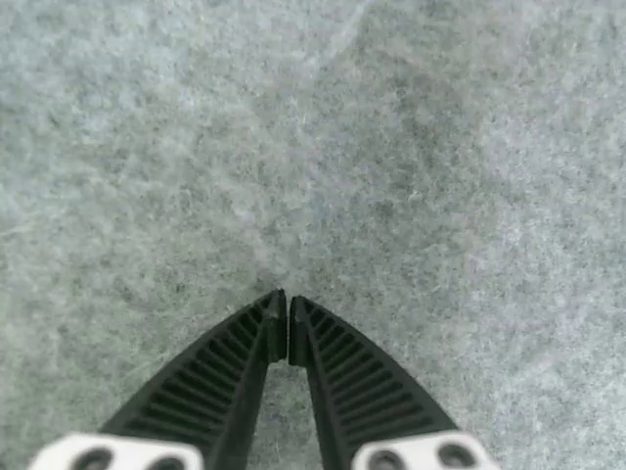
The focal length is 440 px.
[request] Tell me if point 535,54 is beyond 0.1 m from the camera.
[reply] yes
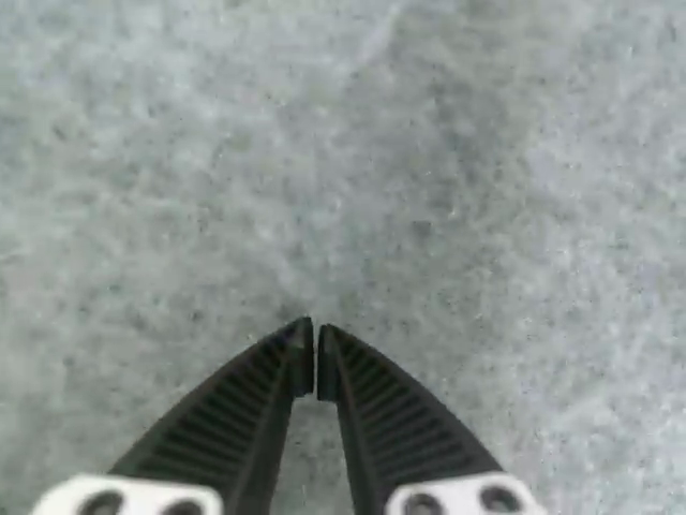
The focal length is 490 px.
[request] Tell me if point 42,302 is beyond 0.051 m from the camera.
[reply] yes
